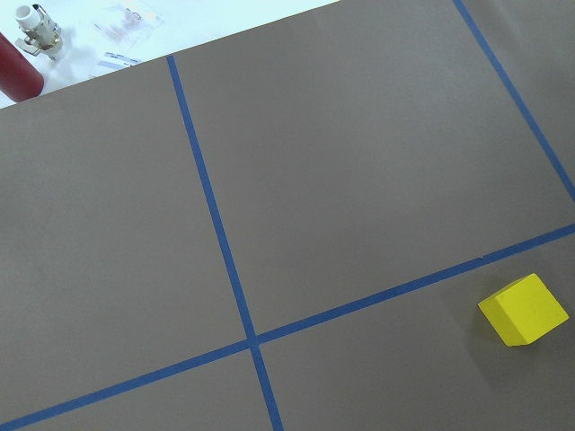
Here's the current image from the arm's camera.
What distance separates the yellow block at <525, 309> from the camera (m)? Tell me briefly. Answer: Approximately 0.398 metres.
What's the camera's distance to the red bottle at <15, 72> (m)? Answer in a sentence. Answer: I'd say 0.601 metres.
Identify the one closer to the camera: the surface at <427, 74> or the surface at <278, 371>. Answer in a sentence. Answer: The nearer one is the surface at <278, 371>.
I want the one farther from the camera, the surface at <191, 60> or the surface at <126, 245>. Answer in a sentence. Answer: The surface at <191, 60> is deeper.
